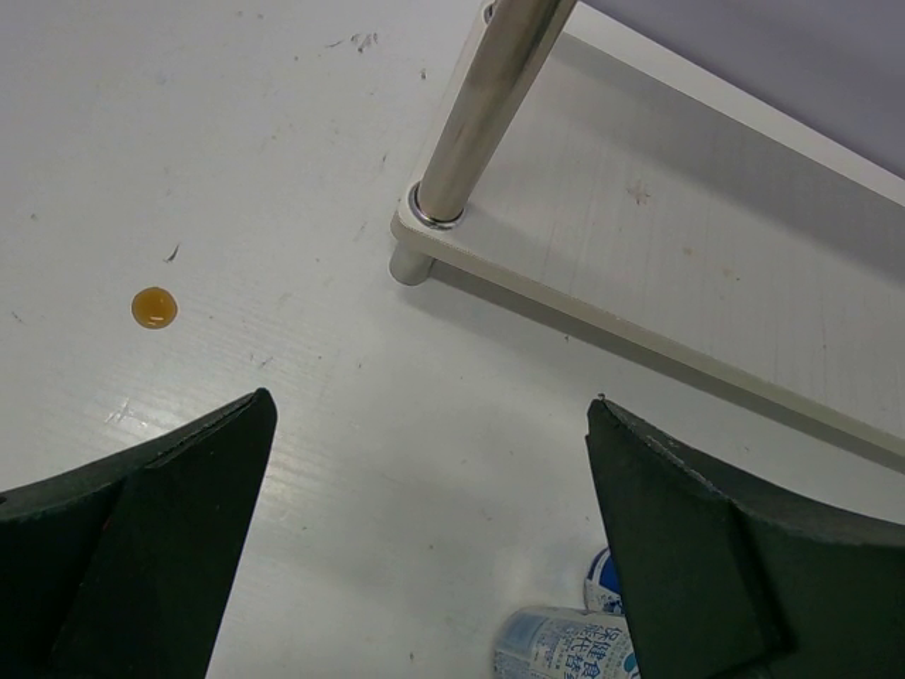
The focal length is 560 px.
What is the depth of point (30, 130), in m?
0.301
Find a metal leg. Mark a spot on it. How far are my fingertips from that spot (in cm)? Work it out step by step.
Where the fingertips would meet: pixel (428, 409), depth ≈ 14.9 cm
Metal leg: pixel (523, 31), depth ≈ 18.4 cm
Ahead = object depth - fingertip depth = 18.4 - 14.9 = 3.5 cm
Right of the fingertips ≈ 3.0 cm
Down from the fingertips ≈ -12.2 cm
Total distance = √(ahead² + right² + down²) = √(3.5² + 3.0² + (-12.2)²) = 13.0 cm
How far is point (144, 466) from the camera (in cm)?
9.2
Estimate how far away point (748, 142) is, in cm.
38.1
